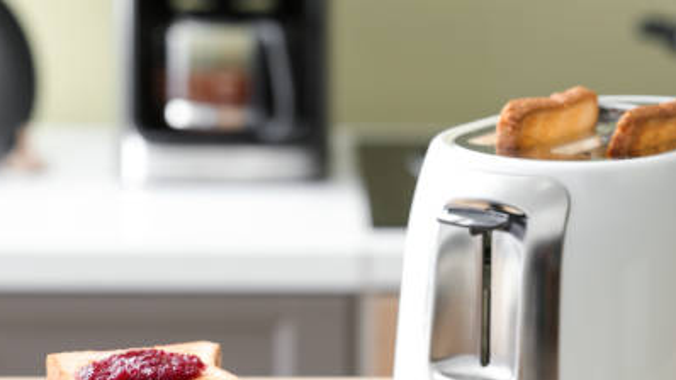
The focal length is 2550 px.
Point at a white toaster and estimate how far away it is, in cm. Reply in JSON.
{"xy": [595, 311], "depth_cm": 136.7}
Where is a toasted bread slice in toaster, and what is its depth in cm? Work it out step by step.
Pixel: (546, 121)
Opposite edges: (496, 134), (597, 106)
Span in the image = sqrt((597 - 496)**2 + (134 - 106)**2) = 105 px
Physical span ~ 5.9 cm
Distance from the camera = focal length * physical span / span in the image = 2550 * 5.9 / 105 = 143.3 cm
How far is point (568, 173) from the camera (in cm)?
136.4
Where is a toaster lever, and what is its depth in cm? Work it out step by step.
Pixel: (474, 219)
Opposite edges: (439, 214), (510, 223)
Span in the image = sqrt((510 - 439)**2 + (223 - 214)**2) = 72 px
Physical span ~ 3.9 cm
Distance from the camera = focal length * physical span / span in the image = 2550 * 3.9 / 72 = 138.1 cm
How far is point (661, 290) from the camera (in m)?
1.384
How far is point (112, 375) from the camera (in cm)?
132.6
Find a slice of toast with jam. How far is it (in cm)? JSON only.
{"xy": [133, 377], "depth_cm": 133.3}
